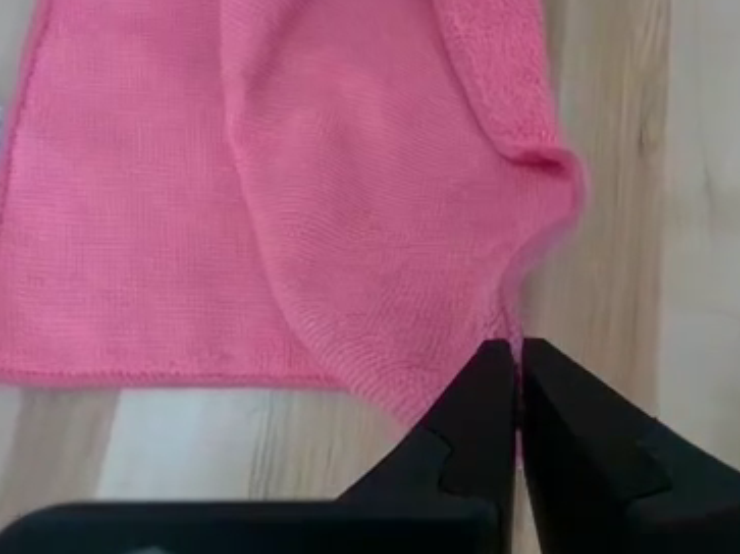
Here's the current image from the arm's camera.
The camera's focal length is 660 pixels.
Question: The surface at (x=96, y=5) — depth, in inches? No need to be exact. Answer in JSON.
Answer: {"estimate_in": 10}

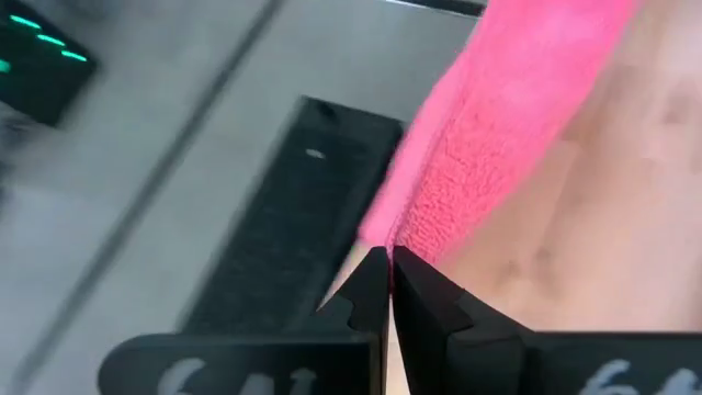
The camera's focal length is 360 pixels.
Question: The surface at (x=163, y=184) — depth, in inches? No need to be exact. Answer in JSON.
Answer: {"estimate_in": 63}

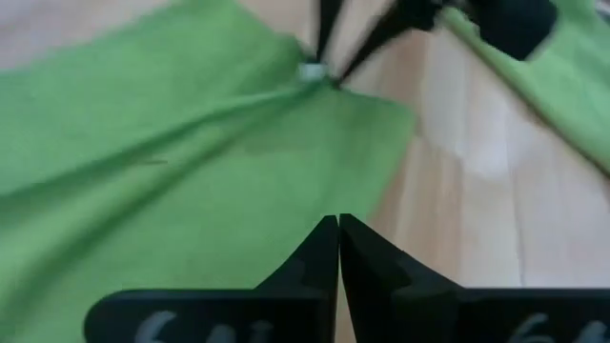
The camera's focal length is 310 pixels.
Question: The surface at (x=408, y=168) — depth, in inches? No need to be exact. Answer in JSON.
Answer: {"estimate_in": 9}

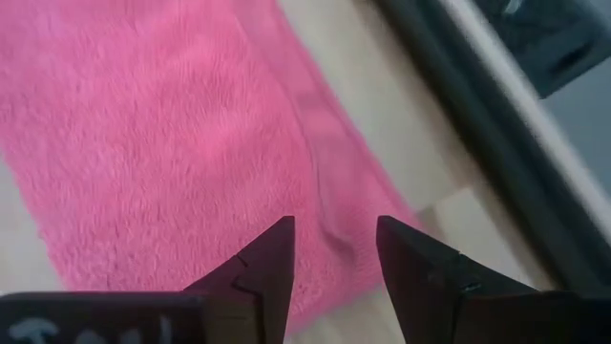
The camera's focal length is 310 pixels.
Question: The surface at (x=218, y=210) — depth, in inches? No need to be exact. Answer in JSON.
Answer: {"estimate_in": 6}

